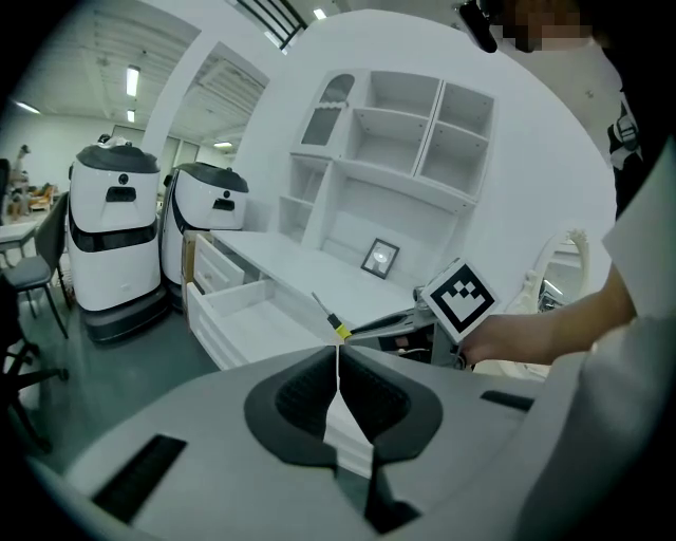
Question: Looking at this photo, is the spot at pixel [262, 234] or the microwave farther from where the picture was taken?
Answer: not found

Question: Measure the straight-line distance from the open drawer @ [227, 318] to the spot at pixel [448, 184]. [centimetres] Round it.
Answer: 121 cm

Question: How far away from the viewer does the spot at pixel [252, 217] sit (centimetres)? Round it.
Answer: 140 cm

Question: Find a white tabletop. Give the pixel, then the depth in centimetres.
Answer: [307, 265], 70 cm

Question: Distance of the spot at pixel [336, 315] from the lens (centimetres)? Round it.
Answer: 42 cm

